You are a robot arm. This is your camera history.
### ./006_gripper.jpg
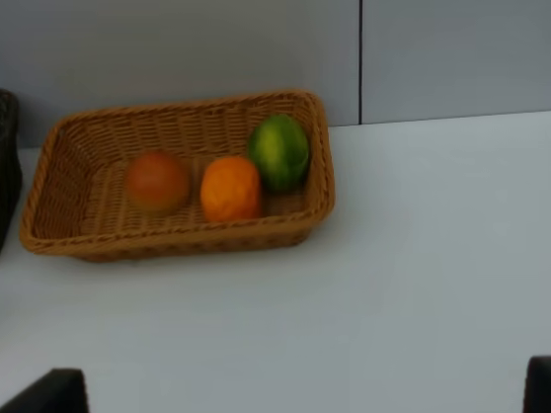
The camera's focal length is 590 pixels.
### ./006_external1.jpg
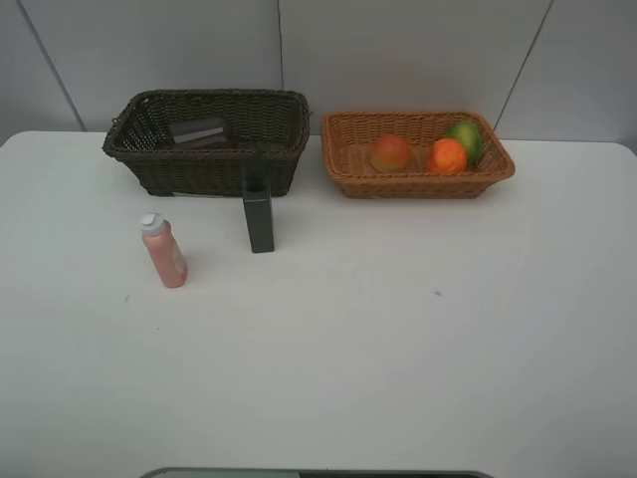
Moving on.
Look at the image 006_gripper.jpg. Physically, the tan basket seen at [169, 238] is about 30 cm in length.
